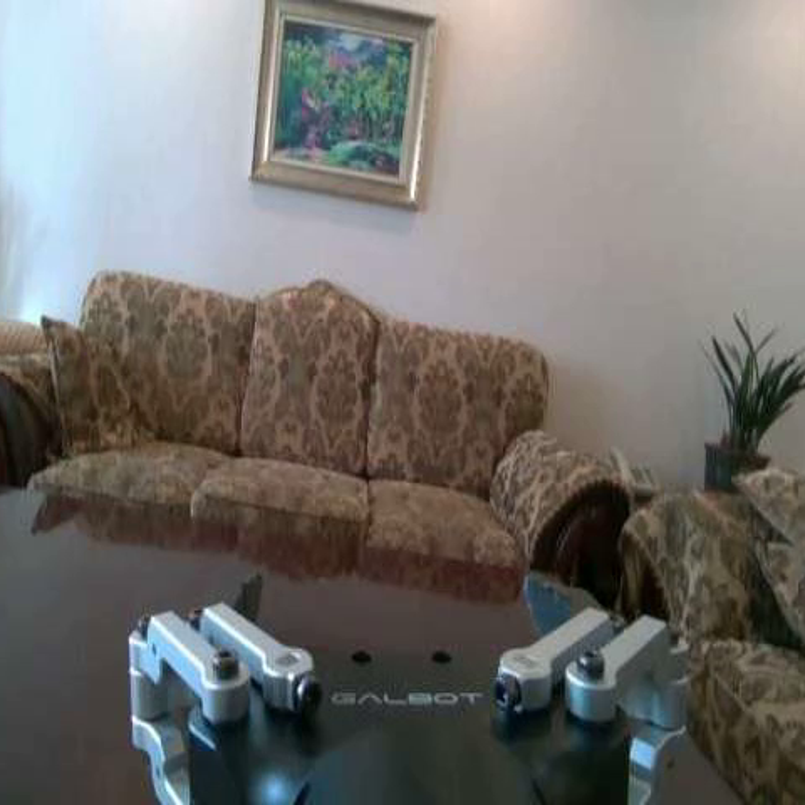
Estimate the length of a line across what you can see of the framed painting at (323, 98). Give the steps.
True span ≈ 78.4 cm
Edges: (259, 93), (426, 108)
Span in the image = √((426 − 259)² + (108 − 93)²) = 168 px
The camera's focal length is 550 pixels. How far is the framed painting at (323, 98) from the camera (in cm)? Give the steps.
Distance = focal length × true span / span in the image = 550 × 78.4 / 168 = 256.7 cm
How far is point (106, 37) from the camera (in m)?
2.563
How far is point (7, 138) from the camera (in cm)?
260.9
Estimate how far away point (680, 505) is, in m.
1.511
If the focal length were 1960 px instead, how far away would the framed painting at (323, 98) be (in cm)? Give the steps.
Distance = focal length × true span / span in the image = 1960 × 78.4 / 168 = 914.7 cm
